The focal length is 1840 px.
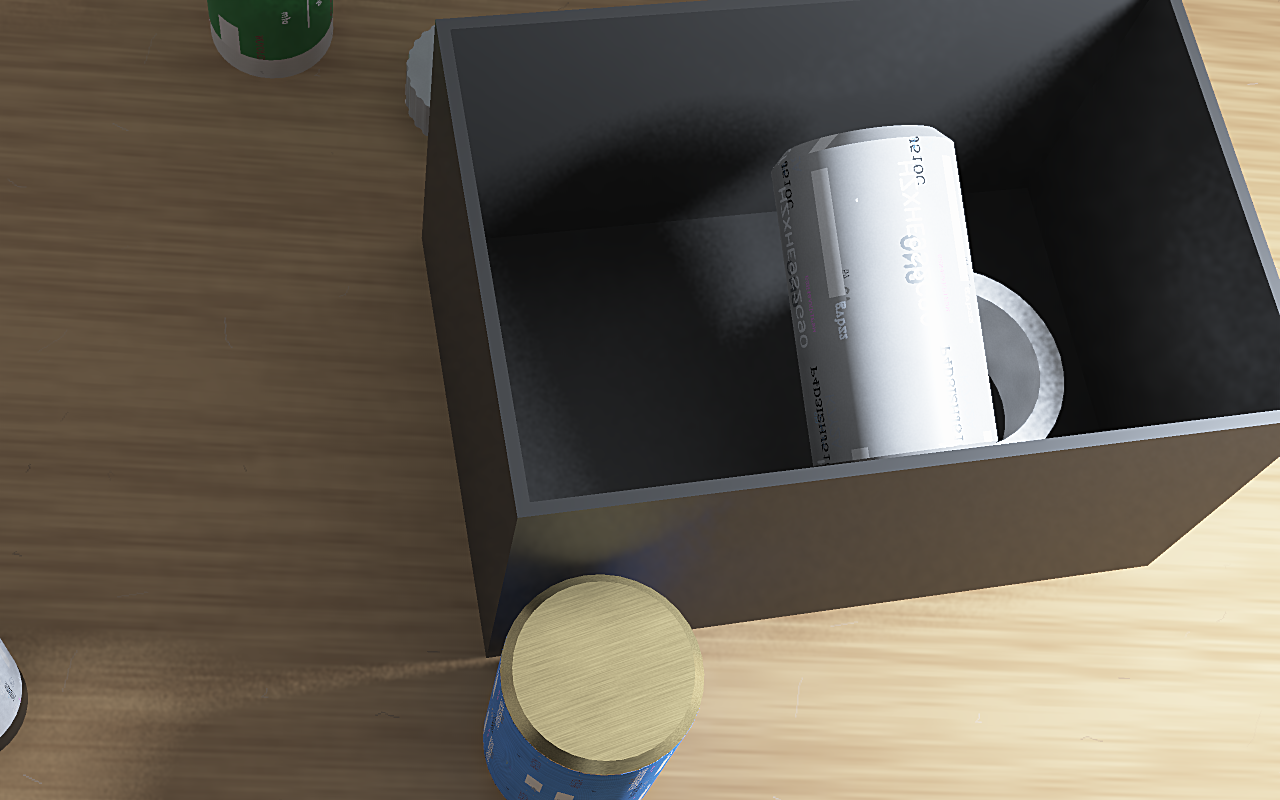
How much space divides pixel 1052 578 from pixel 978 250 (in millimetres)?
164

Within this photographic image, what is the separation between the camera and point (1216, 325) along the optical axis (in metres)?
0.73

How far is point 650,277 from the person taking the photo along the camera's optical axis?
33.29 inches

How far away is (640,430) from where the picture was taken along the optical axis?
81.4 cm

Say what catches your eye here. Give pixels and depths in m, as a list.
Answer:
- can (591,692): 0.653 m

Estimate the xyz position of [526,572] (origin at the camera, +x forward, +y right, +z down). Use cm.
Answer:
(66.8, -4.1, 6.3)

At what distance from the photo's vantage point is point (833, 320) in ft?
2.34

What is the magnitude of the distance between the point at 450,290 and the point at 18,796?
26.1cm

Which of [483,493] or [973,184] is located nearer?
[483,493]

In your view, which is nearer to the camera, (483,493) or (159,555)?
(483,493)

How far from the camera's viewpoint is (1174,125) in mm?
747

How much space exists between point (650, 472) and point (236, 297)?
0.656 feet

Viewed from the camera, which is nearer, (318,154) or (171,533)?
(171,533)

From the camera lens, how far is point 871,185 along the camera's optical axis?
0.71 meters

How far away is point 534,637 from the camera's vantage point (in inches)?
25.90

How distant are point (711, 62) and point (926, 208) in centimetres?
10.7

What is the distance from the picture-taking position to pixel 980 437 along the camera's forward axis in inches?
28.01

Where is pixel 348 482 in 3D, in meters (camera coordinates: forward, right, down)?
(0.788, -0.125, 0.035)
